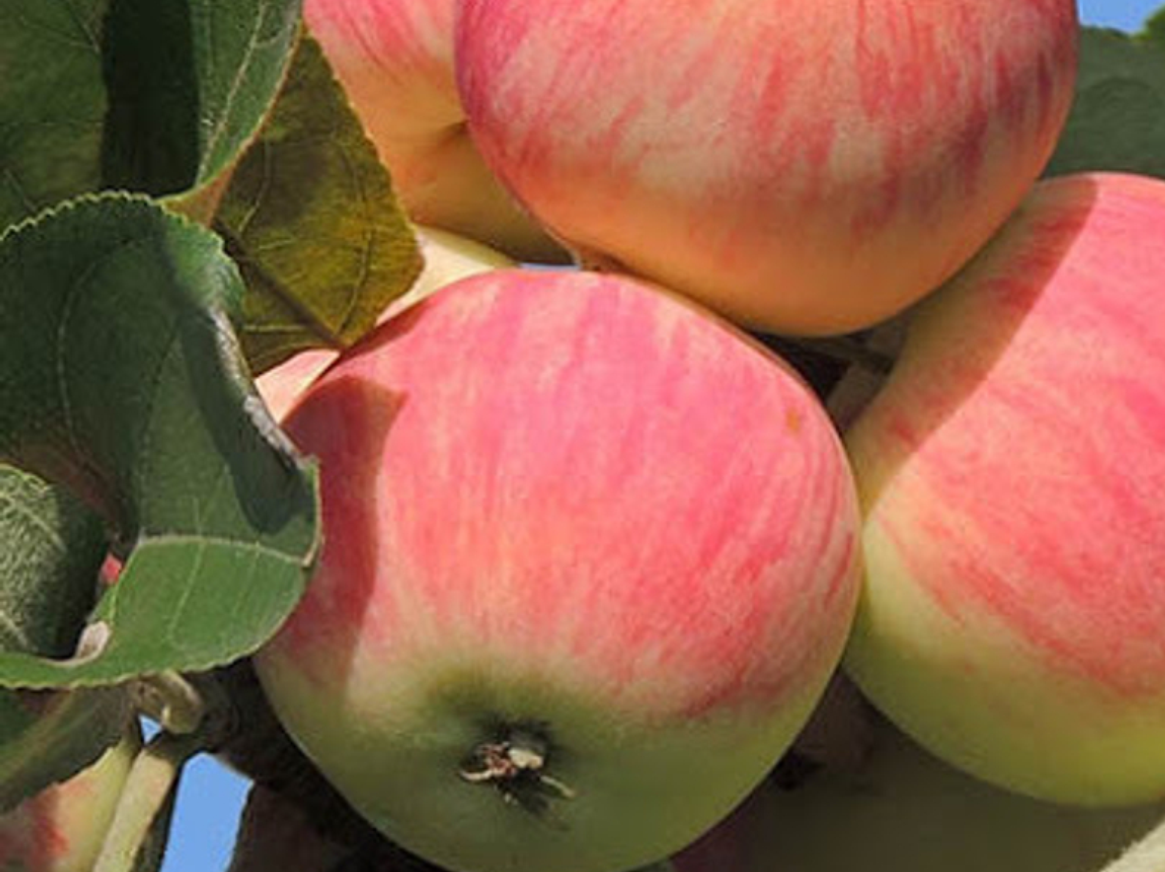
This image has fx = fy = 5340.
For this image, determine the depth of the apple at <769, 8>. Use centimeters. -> 59.0 cm
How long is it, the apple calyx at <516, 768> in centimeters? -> 1.2 cm
